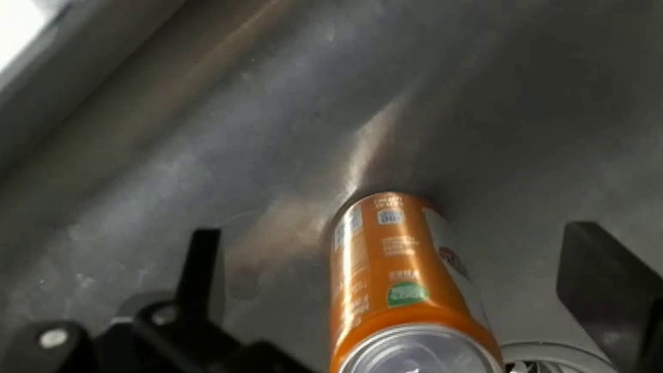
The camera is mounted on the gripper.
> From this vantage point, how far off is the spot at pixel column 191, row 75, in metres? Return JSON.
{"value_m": 0.268}
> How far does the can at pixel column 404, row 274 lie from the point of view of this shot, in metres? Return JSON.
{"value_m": 0.220}
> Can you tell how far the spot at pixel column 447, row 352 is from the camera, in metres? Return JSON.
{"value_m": 0.197}
